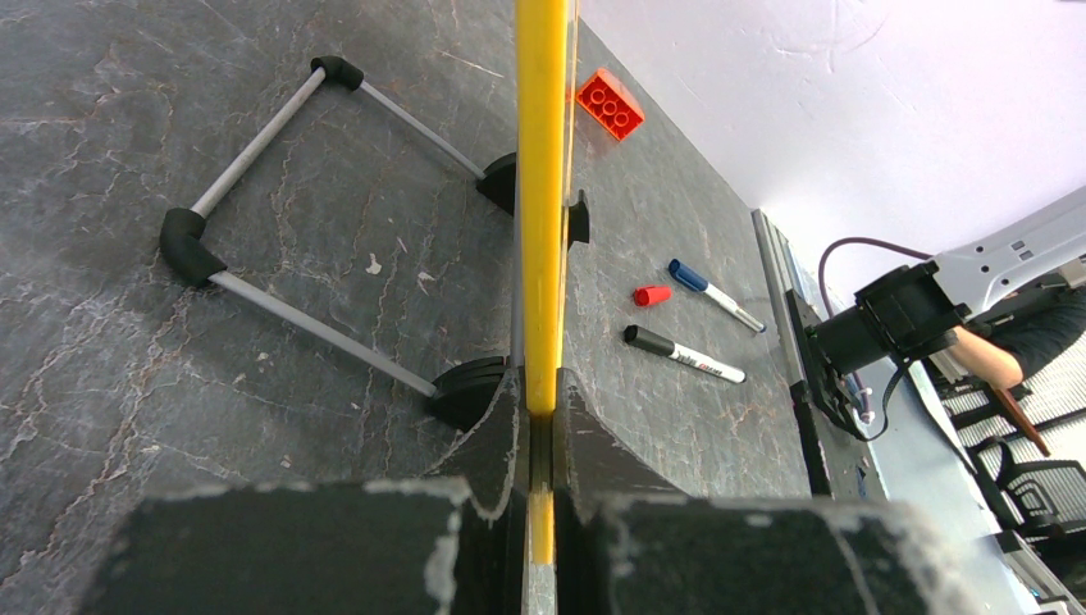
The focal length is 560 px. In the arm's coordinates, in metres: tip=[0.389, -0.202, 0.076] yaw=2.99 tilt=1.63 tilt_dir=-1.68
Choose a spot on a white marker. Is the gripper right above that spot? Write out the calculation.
White marker: pixel (639, 336)
Going straight down, the gripper lands at: (415, 474)
Gap right in the image ≈ 0.130 m
Gap up in the image ≈ 0.132 m
Image right, in the arm's axes = (cos(yaw), sin(yaw)) = (cos(2.99), sin(2.99)) = (-0.989, 0.151)
Image up, in the arm's axes = (-sin(yaw), cos(yaw)) = (-0.151, -0.989)
Move = gap right * image right + gap up * image up = 0.130 * (-0.989, 0.151) + 0.132 * (-0.151, -0.989) = (-0.149, -0.111) m
Target = tip + move = (0.389, -0.202) + (-0.149, -0.111) = (0.240, -0.313) m
Length of the move = sqrt((-0.149)^2 + (-0.111)^2) = 0.186 m
Lined up (within 0.02 m)? 0.186 >= 0.02, so no
